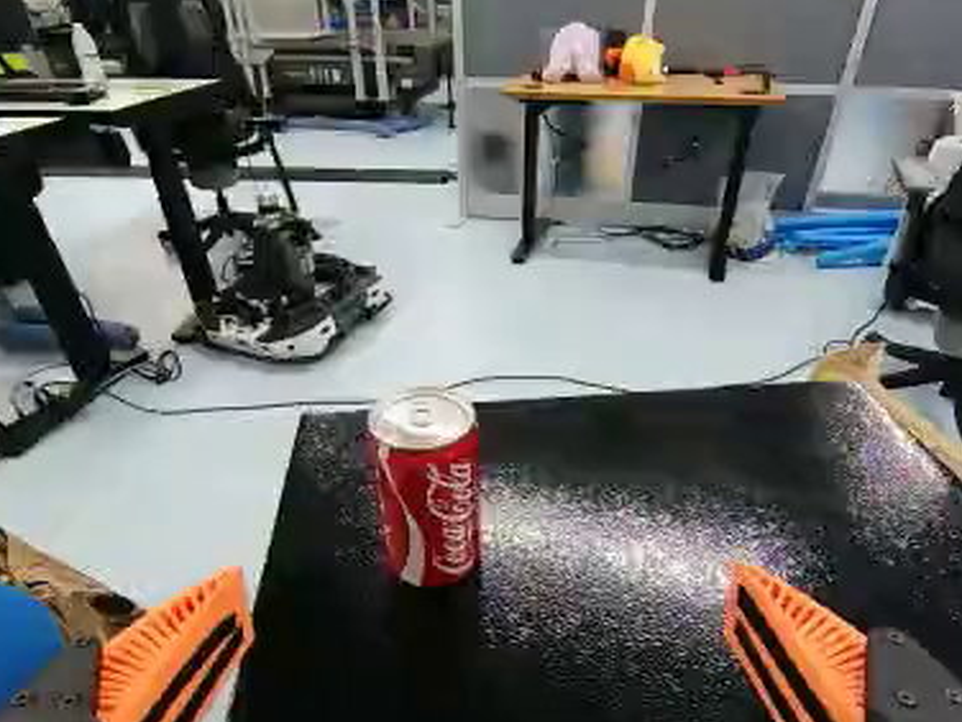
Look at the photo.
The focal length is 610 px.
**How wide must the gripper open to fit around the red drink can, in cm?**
5.4 cm

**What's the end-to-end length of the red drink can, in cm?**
11.2 cm

